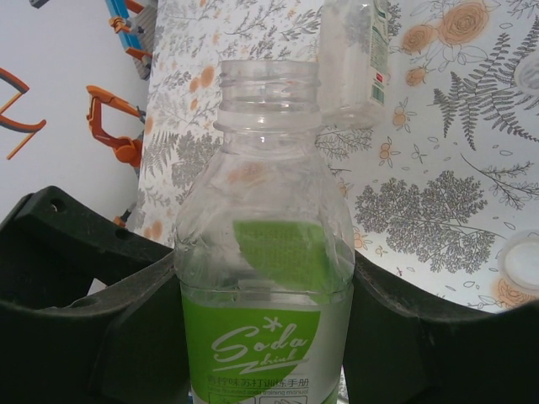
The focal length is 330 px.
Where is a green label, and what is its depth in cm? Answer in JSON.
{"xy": [246, 351], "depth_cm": 9.7}
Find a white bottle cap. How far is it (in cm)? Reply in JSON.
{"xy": [519, 257], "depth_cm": 25.4}
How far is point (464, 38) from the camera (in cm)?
29.9
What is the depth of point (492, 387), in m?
0.043
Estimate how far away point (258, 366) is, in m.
0.097
